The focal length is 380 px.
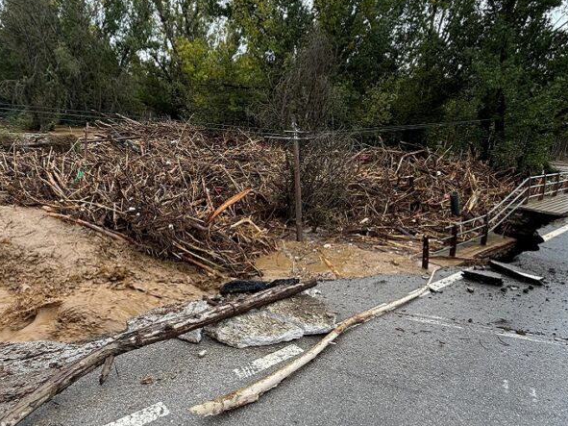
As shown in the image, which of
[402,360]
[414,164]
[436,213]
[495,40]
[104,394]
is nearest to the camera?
[104,394]

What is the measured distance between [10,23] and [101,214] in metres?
26.2

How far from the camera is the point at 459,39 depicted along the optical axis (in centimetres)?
1998

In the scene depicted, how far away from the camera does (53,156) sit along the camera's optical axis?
9760mm

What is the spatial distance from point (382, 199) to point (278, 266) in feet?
16.3

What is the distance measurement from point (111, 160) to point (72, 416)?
300 inches

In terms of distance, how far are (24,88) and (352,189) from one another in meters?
24.0

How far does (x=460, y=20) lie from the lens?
19886mm

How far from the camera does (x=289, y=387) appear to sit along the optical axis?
330 cm

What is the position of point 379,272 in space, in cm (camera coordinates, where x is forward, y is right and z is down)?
(705, 169, 112)

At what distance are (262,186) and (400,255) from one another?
152 inches

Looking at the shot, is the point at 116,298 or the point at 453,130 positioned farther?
the point at 453,130

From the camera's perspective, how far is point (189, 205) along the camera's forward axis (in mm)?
7040

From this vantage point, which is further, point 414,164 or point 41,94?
point 41,94

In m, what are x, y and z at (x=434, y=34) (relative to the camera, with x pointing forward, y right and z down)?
(20.46, 7.23, -8.59)

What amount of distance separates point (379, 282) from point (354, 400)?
11.3 feet

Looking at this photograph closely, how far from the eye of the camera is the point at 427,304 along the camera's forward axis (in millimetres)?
5591

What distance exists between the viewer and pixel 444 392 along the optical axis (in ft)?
11.2

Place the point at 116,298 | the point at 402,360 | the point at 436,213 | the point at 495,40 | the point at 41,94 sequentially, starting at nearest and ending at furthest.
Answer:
1. the point at 402,360
2. the point at 116,298
3. the point at 436,213
4. the point at 495,40
5. the point at 41,94

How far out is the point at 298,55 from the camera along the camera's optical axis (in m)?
10.2

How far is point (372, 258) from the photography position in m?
7.92

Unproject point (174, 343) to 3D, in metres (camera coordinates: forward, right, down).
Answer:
(3.84, -1.17, 1.40)

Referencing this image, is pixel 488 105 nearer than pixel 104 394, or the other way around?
pixel 104 394
